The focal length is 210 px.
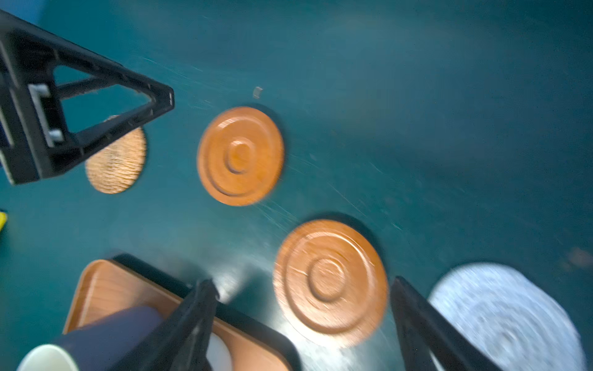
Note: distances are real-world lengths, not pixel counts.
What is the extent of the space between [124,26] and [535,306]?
58.7cm

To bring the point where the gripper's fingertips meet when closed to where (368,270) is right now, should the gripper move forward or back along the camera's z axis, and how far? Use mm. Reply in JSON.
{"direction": "forward", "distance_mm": 101}

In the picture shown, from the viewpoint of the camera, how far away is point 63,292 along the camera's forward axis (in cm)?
29.5

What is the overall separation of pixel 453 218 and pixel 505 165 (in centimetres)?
6.2

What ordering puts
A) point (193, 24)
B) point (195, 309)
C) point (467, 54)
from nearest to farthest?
point (195, 309) → point (467, 54) → point (193, 24)

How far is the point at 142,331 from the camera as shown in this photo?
0.717 feet

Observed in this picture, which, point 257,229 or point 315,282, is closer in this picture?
point 315,282

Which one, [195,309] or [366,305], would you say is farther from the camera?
[366,305]

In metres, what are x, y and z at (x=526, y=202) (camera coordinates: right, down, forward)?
(0.196, 0.026, 0.178)

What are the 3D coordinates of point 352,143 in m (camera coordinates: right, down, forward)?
(0.057, -0.028, 0.221)

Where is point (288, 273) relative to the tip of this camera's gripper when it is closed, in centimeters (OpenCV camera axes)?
(-0.9, 4.7, 11.9)

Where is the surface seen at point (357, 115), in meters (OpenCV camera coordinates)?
(0.063, -0.056, 0.224)

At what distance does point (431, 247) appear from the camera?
191 millimetres

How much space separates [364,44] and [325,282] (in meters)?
0.239

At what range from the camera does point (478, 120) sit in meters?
0.195

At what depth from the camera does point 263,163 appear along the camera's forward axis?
23.6 cm

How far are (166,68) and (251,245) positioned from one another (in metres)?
0.263

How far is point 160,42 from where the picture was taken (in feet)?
1.010

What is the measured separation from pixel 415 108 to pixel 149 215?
13.36 inches

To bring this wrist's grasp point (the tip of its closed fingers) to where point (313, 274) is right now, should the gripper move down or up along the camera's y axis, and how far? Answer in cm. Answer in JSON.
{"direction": "down", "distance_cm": 4.6}

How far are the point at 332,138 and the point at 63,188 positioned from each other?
41.4cm

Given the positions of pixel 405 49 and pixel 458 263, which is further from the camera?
pixel 405 49

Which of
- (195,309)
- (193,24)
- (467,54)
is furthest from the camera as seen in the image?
(193,24)

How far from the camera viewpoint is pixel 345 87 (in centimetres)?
23.1

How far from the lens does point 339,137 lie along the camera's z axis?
8.88 inches

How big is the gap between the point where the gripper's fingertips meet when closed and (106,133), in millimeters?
115

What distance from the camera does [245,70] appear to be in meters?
0.266
